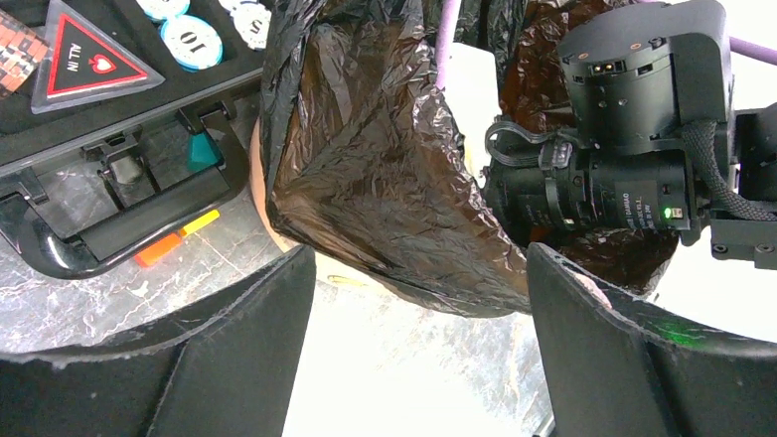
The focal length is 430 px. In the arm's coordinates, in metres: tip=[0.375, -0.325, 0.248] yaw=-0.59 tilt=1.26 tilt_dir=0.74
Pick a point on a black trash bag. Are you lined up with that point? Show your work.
Black trash bag: pixel (375, 198)
Going straight down, the gripper lands at: (238, 296)
Gap right in the image ≈ -0.003 m
Gap up in the image ≈ 0.026 m
Image right, in the arm's axes = (cos(yaw), sin(yaw)) = (cos(-0.59), sin(-0.59)) = (0.831, -0.556)
Image up, in the arm's axes = (-sin(yaw), cos(yaw)) = (0.556, 0.831)
Move = gap right × image right + gap up × image up = -0.003 × (0.831, -0.556) + 0.026 × (0.556, 0.831) = (0.012, 0.023) m
New position = tip + move = (0.375, -0.325) + (0.012, 0.023) = (0.387, -0.302) m
Distance to move = √(0.012² + 0.023²) = 0.026 m
Lined up (within 0.02 m)? 0.026 ≥ 0.02, so no
